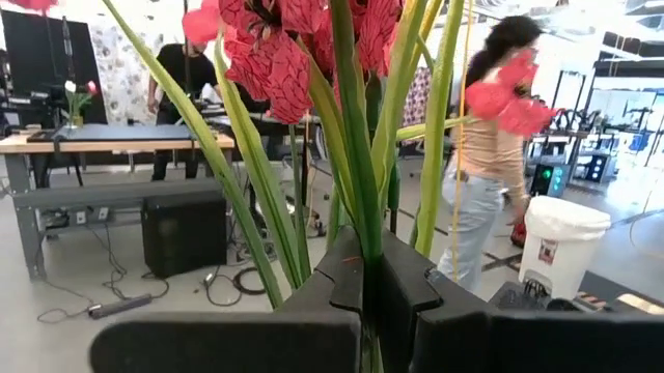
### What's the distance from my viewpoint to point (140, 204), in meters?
2.128 meters.

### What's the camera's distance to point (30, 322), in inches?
68.3 inches.

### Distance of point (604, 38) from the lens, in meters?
4.565 meters.

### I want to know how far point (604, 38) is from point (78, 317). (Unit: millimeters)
6419 millimeters.

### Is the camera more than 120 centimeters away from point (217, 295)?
Yep.

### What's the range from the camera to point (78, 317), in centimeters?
178.8 centimeters.

